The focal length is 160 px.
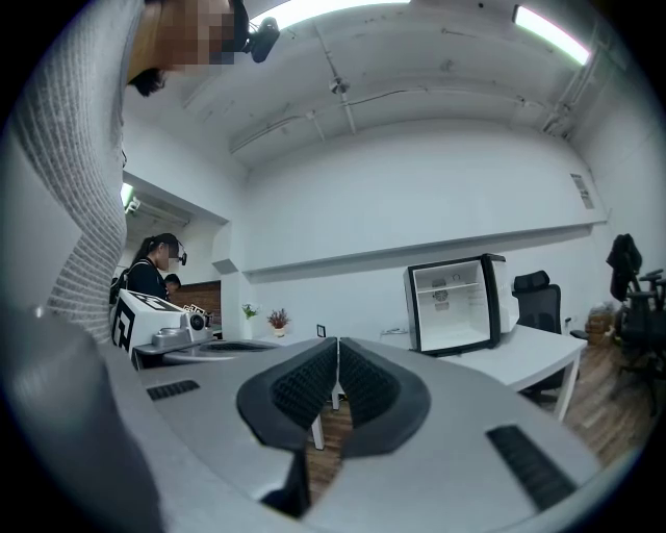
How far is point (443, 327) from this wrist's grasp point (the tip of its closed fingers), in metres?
1.050

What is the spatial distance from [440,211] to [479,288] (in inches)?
34.85

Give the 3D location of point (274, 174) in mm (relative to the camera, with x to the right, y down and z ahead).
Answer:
(-874, -1257, 1998)

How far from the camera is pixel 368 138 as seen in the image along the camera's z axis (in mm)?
1624

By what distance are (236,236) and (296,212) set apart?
91.6cm

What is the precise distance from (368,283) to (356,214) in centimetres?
68.2

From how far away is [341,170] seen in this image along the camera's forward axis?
1.652 meters

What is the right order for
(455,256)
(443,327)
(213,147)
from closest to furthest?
(443,327) < (455,256) < (213,147)

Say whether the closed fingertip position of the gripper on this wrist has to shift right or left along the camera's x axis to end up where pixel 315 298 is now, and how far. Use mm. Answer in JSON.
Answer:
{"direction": "left", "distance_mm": 195}

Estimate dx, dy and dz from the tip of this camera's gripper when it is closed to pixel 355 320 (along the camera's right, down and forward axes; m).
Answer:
(0.200, 0.504, 1.333)

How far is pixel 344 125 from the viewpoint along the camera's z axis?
1.627 meters

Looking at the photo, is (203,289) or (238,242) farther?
(203,289)

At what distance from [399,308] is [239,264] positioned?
194.2 centimetres

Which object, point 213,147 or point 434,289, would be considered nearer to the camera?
point 434,289

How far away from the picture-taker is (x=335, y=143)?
1769mm

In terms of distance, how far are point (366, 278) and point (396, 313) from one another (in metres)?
0.433

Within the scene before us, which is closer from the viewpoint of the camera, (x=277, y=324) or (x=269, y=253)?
(x=277, y=324)

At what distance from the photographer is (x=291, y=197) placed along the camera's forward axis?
1.799 metres

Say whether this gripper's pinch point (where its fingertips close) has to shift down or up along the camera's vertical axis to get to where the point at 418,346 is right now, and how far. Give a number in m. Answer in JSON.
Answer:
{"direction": "down", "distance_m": 0.372}

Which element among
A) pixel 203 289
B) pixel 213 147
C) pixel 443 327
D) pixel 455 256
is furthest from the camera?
pixel 203 289

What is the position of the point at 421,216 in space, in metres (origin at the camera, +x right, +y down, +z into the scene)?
(0.803, -0.425, 1.315)

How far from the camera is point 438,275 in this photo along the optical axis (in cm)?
88.4

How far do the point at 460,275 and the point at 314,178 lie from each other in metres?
1.754

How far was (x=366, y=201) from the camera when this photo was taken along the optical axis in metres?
1.496

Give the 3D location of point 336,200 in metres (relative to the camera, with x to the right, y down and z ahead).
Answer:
(0.016, -0.653, 1.598)

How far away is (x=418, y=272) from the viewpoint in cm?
76.6

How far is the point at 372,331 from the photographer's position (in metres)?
1.370
